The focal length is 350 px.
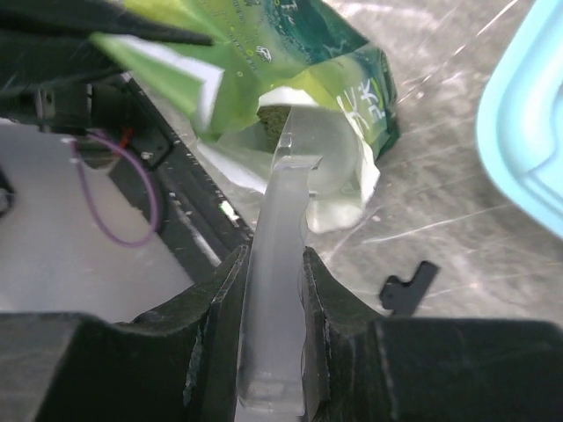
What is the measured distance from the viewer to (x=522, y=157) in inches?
9.98

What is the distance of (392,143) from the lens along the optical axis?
0.376 meters

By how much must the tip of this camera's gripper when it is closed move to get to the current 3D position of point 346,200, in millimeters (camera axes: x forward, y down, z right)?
(47, -23, 38)

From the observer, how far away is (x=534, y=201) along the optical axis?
0.873 feet

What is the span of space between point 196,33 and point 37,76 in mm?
80

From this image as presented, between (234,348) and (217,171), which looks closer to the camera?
(234,348)

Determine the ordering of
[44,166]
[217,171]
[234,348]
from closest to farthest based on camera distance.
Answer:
[234,348] → [217,171] → [44,166]

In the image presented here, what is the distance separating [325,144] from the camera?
18.8 cm

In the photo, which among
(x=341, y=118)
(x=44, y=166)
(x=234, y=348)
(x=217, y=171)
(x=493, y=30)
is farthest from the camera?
(x=44, y=166)

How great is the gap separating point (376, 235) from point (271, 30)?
0.820 feet

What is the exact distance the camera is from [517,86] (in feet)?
0.832

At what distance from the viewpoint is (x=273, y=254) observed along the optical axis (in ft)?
0.454

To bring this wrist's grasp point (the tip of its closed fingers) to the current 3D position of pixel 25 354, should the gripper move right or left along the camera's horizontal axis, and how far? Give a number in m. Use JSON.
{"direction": "left", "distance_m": 0.019}

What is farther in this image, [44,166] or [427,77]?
[44,166]

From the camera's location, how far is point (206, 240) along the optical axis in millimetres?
472

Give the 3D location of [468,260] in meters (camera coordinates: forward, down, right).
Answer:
(0.375, 0.056, 0.197)

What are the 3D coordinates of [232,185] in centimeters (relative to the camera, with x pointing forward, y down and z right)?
(45.2, -3.2, -7.2)

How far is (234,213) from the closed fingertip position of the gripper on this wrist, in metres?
0.313

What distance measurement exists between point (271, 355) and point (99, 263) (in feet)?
1.683

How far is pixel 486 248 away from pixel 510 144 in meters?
0.148

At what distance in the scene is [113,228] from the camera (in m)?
0.518

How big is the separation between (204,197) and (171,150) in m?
0.080

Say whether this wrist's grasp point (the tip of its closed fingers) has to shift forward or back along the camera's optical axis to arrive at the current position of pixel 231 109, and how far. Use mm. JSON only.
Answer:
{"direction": "forward", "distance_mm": 21}

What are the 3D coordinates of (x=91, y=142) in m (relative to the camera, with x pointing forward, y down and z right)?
(0.504, -0.098, -0.289)

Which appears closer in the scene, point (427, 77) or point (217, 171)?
point (427, 77)

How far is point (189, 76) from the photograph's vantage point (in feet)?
0.488

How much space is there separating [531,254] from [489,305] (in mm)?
69
